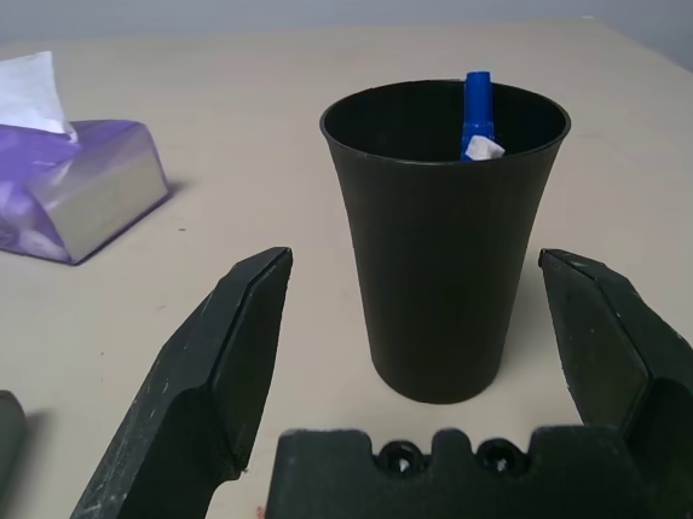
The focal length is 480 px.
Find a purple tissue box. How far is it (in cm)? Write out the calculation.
Pixel: (62, 197)
Opposite edges: (76, 122), (76, 261)
Apparent size = 261 − 122 = 139 px
Physical size ≈ 9.3 cm
Depth = focal length × physical size ÷ apparent size = 480 × 9.3 ÷ 139 = 32.1 cm
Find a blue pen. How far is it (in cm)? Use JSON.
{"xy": [478, 94], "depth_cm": 18.3}
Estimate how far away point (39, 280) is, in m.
0.30
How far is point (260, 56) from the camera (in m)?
0.82
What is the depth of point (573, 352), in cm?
10.3
